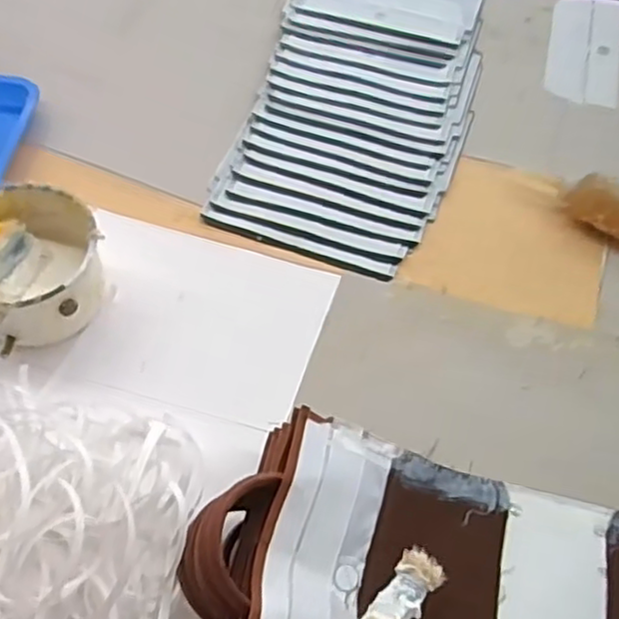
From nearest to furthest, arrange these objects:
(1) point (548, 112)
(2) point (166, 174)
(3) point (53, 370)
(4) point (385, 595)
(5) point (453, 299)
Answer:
1. (4) point (385, 595)
2. (3) point (53, 370)
3. (5) point (453, 299)
4. (2) point (166, 174)
5. (1) point (548, 112)

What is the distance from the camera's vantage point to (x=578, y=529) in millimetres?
613

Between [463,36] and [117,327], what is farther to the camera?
[463,36]

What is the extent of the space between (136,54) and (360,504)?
2.336ft

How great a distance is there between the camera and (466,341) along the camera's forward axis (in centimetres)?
74.3

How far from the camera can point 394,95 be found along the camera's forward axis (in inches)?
36.78

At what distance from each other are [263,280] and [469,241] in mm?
246

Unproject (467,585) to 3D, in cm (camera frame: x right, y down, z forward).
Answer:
(13.3, 23.3, 56.9)

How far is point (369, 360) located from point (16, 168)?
47.3cm

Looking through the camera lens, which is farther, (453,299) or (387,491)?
(453,299)

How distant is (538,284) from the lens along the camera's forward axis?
0.788m

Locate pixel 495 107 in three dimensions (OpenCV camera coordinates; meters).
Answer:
(0.245, -0.265, 0.939)

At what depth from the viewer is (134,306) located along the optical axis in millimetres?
734

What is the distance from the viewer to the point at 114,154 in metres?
0.860

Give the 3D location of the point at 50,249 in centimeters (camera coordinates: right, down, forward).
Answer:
(-28.3, -6.5, 75.3)

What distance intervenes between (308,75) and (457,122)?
0.207 meters

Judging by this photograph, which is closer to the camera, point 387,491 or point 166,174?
point 387,491

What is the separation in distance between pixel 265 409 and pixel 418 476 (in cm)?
16.6

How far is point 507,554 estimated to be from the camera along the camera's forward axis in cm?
59.4

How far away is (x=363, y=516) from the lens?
57.4 cm

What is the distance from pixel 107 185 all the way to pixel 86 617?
486mm

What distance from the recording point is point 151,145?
0.874 m

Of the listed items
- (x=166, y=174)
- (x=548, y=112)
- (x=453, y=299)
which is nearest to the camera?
(x=453, y=299)
